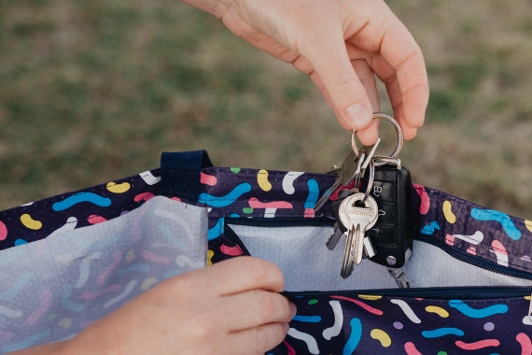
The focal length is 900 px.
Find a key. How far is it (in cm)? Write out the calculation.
Location: (393, 215)
Endpoints: (392, 267), (395, 159)
Span in pixels = sqrt((395 - 392)^2 + (267 - 159)^2) = 108 px
True span: about 7.4 cm
Depth = focal length * true span / span in pixels = 900 * 7.4 / 108 = 61.7 cm
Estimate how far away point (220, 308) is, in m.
0.517
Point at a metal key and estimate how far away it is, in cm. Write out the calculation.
Location: (357, 229)
Endpoints: (348, 276), (360, 192)
Span in pixels = sqrt((360 - 348)^2 + (276 - 192)^2) = 85 px
True span: about 5.7 cm
Depth = focal length * true span / span in pixels = 900 * 5.7 / 85 = 60.4 cm
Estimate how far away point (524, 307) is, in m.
0.597
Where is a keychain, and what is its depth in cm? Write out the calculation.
Location: (373, 207)
Endpoints: (375, 112), (399, 284)
Span in pixels = sqrt((399 - 375)^2 + (284 - 112)^2) = 174 px
True span: about 11.9 cm
Depth = focal length * true span / span in pixels = 900 * 11.9 / 174 = 61.6 cm
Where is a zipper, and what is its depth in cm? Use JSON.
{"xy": [431, 292], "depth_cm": 60.3}
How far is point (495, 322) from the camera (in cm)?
60.2
